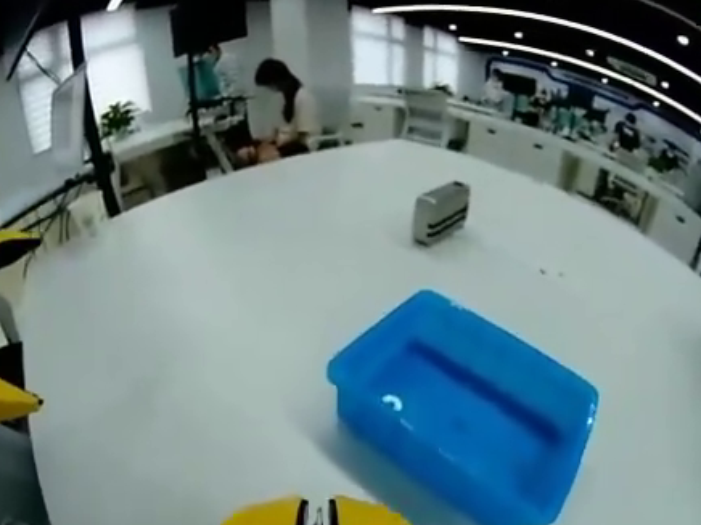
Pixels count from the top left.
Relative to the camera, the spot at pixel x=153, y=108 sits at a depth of 333.9 cm.
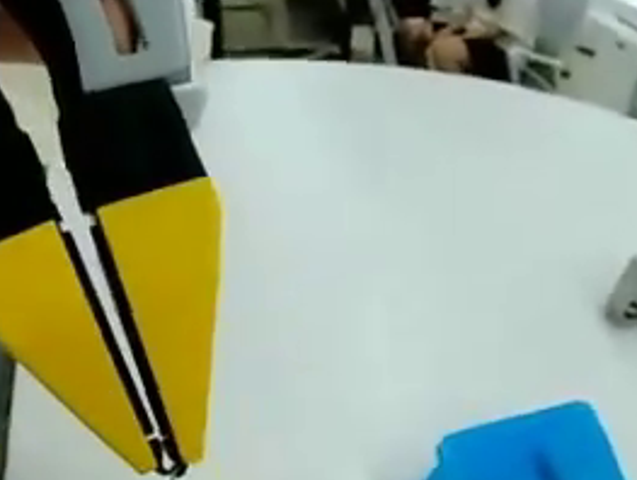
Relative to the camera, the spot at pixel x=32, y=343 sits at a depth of 7.5 cm.
